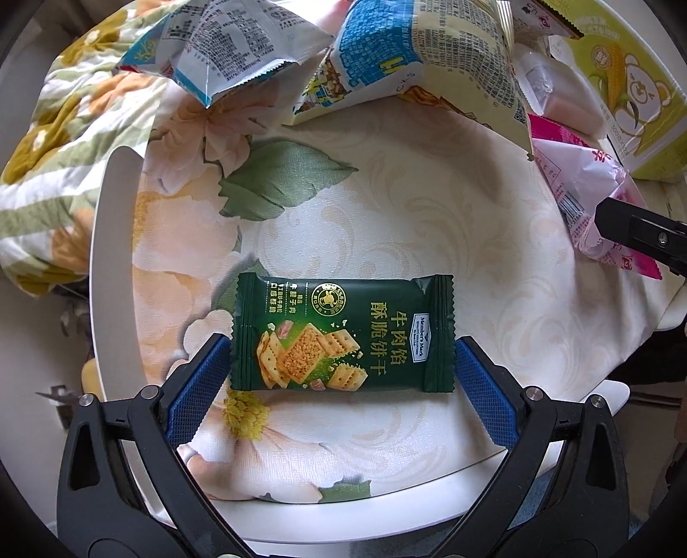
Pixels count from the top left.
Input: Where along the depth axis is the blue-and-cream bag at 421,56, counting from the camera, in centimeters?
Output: 7.8
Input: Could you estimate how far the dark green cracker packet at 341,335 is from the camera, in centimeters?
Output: 10.2
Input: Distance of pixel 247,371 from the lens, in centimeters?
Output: 9.8
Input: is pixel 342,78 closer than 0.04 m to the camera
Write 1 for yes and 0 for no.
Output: 0
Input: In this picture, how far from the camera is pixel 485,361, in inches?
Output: 3.3
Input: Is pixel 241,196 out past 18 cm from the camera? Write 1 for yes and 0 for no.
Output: 0
